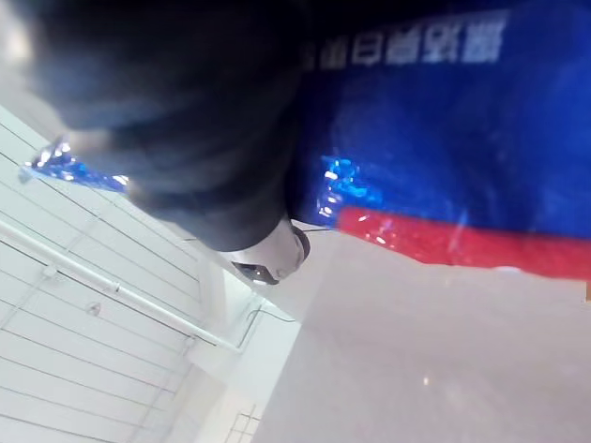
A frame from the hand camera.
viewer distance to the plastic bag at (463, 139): 6 centimeters
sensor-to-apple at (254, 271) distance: not in the image
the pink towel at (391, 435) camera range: not in view
